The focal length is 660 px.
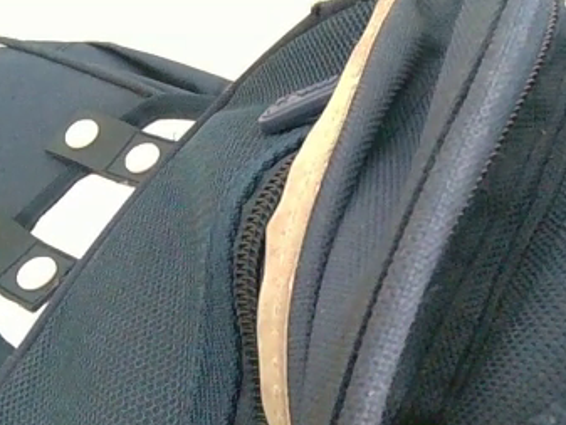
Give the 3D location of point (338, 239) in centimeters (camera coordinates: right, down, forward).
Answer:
(0.8, 0.4, 9.1)

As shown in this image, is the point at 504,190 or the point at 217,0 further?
the point at 217,0

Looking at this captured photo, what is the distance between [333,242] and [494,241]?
0.86 inches

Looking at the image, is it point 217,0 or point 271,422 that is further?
point 217,0

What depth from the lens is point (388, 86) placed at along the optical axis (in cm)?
9.6

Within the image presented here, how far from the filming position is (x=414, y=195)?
0.245 feet

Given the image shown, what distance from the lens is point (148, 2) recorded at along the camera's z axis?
18.87 inches

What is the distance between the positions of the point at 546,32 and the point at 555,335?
0.125 feet

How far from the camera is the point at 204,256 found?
127mm

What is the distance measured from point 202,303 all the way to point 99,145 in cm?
19.0

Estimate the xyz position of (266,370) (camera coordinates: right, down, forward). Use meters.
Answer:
(-0.003, 0.024, 0.099)

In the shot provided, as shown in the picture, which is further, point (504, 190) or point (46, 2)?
point (46, 2)

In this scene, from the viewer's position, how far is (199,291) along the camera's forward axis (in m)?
0.126

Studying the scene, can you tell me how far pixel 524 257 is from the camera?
0.085 metres

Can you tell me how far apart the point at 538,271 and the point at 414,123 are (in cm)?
2.7

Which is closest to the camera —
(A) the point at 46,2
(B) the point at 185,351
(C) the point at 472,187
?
(C) the point at 472,187

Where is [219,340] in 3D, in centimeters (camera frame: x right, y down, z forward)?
(-1.2, 2.3, 11.9)

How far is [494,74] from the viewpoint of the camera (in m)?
0.078

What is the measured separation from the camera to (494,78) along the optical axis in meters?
0.078

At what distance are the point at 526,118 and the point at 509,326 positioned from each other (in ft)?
0.094

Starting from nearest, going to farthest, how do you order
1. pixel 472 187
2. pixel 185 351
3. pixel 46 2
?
pixel 472 187 < pixel 185 351 < pixel 46 2

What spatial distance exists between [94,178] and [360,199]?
21.7 cm

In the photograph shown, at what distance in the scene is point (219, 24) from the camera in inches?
19.04
